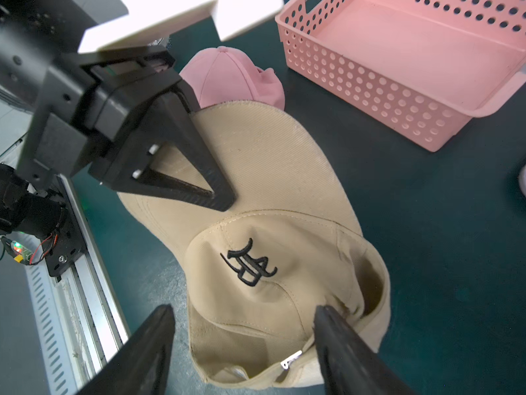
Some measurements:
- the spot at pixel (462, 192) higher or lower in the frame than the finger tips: higher
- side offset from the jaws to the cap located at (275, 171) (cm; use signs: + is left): -2.4
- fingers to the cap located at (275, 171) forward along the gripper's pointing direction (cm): 7.8
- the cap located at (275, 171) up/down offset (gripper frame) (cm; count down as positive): -3.3
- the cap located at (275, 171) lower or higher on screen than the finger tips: higher
